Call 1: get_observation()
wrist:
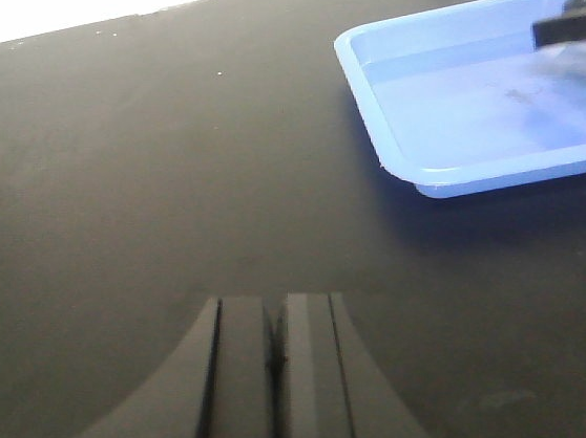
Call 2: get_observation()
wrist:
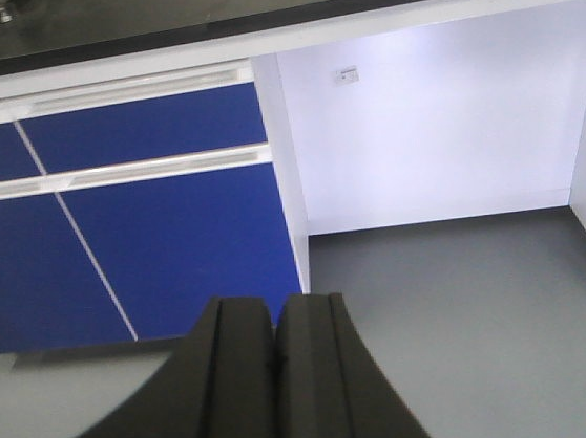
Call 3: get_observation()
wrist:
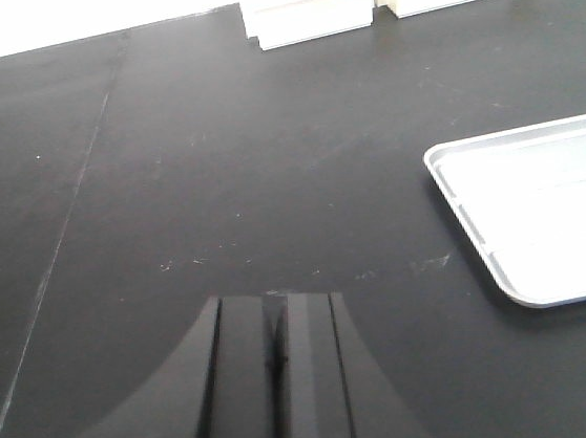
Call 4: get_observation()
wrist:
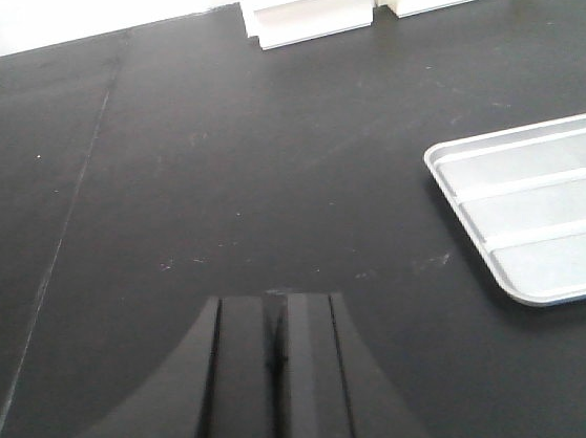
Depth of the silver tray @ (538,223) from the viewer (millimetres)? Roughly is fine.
300 millimetres
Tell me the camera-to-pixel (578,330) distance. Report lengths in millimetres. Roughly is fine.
247 millimetres
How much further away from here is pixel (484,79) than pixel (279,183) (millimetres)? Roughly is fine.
64 millimetres
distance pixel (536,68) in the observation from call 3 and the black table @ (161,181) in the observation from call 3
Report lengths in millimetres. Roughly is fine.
326 millimetres
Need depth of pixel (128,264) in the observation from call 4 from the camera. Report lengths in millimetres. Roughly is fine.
336 millimetres
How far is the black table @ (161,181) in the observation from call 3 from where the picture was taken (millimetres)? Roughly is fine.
408 millimetres
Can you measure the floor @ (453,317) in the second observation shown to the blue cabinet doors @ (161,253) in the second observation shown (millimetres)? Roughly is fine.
653 millimetres
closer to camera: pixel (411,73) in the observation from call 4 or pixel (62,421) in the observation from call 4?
pixel (62,421) in the observation from call 4
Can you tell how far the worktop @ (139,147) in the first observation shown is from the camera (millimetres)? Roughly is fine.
442 millimetres
